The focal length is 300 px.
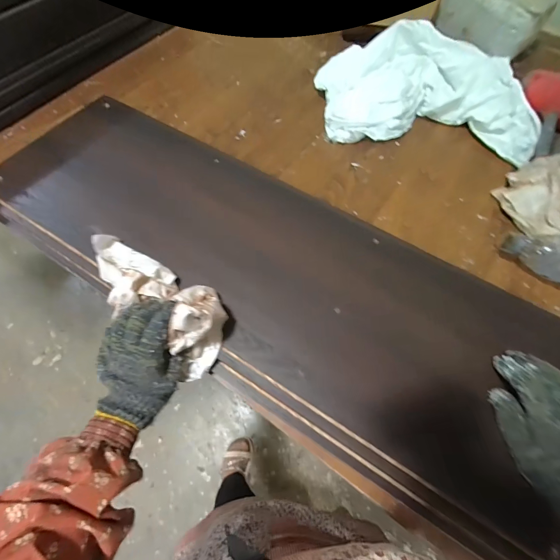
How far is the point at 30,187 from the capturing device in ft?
1.550

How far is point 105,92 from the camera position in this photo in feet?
2.032

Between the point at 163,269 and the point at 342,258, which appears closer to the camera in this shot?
the point at 163,269

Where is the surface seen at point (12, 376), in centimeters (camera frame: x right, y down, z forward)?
(-109.6, 39.6, 121.6)

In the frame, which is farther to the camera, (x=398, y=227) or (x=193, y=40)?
(x=193, y=40)

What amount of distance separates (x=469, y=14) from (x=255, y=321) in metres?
0.824

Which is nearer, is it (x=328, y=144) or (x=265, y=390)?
(x=265, y=390)

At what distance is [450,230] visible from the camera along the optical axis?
48.4 centimetres

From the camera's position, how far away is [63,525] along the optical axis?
232mm

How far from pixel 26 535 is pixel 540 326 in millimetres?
562

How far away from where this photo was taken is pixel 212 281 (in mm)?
408

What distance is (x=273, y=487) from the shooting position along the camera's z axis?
1.054 m

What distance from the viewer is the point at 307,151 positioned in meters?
0.553

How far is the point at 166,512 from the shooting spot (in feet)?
3.270

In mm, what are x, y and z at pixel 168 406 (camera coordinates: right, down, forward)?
(-424, 484, 1134)

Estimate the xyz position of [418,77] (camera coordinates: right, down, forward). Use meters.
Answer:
(0.264, -0.387, 0.568)

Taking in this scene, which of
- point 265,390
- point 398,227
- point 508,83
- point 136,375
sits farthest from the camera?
point 508,83

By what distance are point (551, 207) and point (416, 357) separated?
13.15 inches

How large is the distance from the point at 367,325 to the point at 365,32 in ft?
2.352

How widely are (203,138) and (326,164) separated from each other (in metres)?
0.238

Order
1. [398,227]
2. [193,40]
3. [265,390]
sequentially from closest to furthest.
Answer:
[265,390]
[398,227]
[193,40]

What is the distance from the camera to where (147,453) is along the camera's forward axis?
106.4 centimetres

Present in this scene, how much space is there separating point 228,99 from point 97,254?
0.440 m
